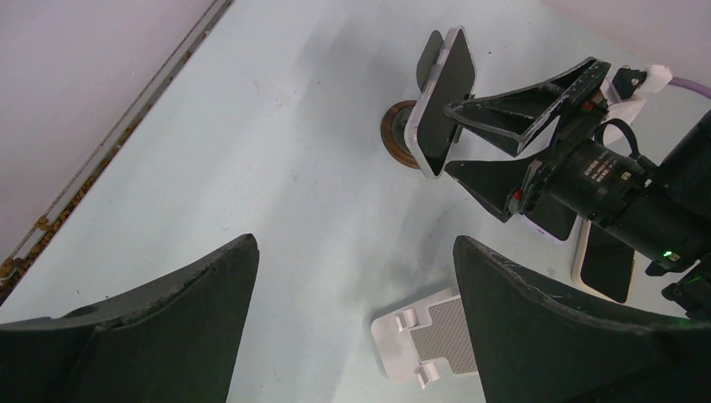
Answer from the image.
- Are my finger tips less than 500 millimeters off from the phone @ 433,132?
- yep
